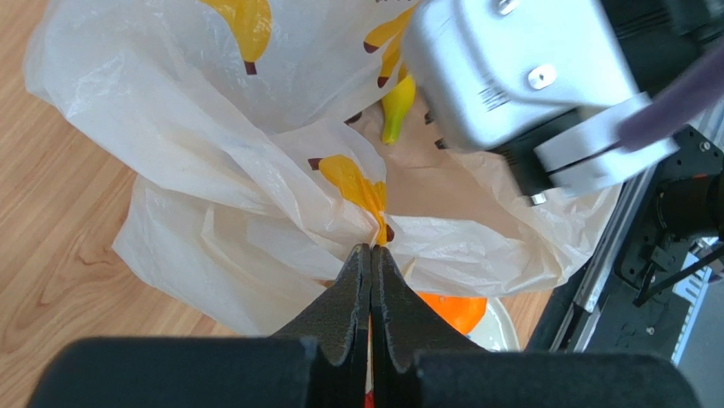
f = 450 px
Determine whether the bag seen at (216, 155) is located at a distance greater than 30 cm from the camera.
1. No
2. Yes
1
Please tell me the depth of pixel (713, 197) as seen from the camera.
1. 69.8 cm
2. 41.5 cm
2
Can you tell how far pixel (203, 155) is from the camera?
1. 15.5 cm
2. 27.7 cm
1
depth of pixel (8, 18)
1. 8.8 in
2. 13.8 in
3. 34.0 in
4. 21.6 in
2
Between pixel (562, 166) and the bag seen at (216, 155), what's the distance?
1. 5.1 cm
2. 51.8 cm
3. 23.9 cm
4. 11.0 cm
4
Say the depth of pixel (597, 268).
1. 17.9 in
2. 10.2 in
1
